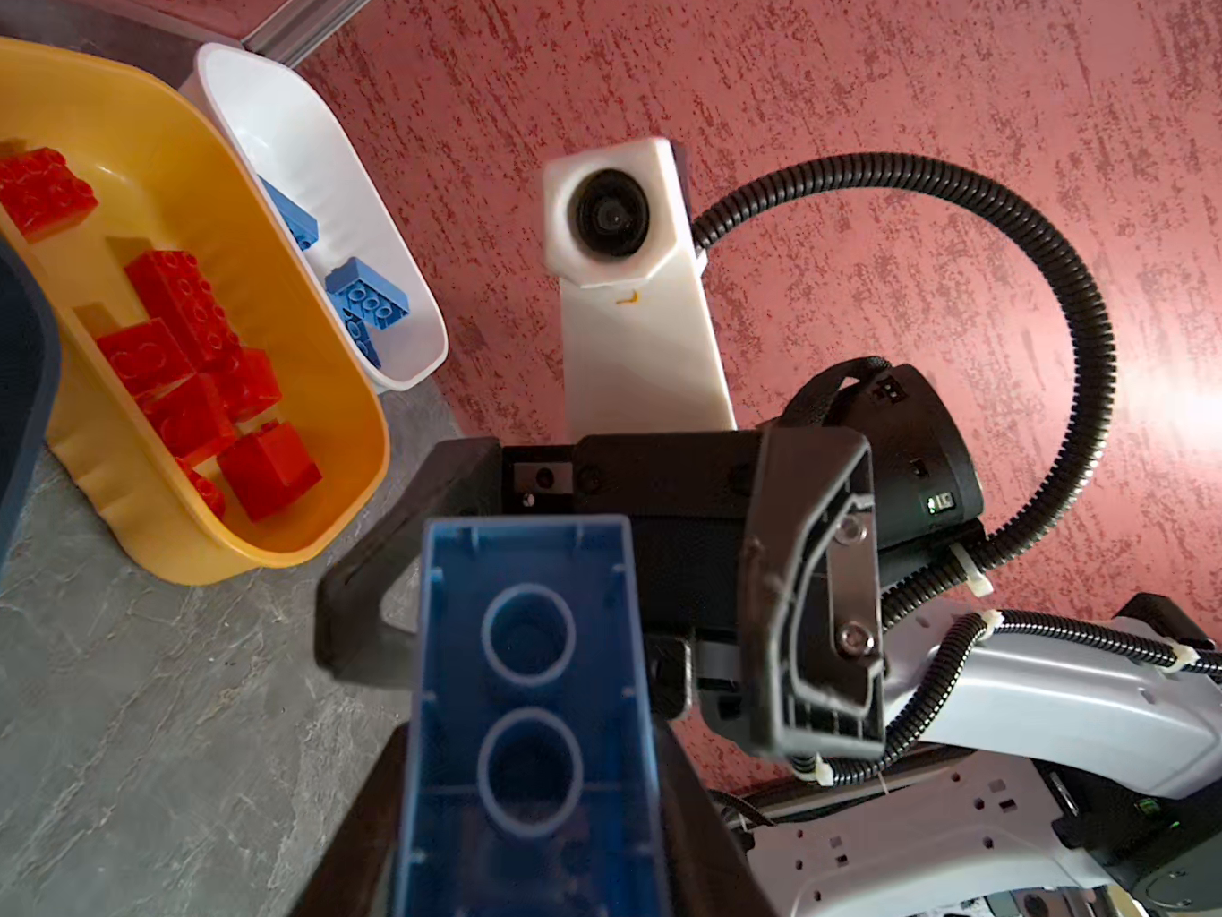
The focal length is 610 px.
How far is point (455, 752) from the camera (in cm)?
7.5
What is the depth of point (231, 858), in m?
0.266
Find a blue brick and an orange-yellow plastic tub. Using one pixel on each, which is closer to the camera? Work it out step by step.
Blue brick: at (531, 851), depth ≈ 6.8 cm
Orange-yellow plastic tub: at (6, 93), depth ≈ 26.7 cm
Compare the depths: 6.8 < 26.7
Answer: blue brick
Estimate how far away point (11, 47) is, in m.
0.251
